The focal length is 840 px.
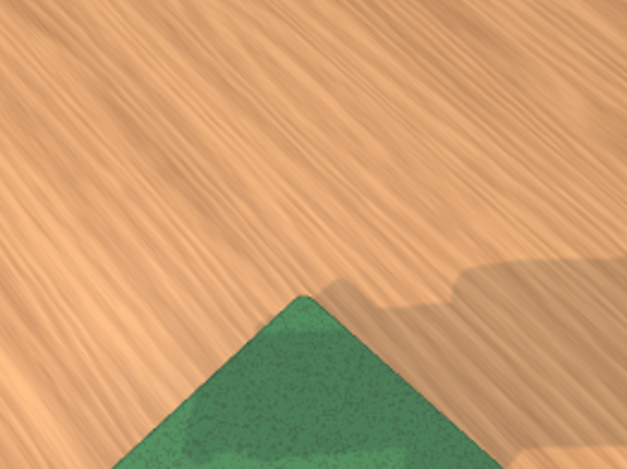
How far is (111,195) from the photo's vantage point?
0.277m

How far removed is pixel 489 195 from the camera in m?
0.303

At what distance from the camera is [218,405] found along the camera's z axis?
22.1 centimetres

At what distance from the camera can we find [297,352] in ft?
0.763
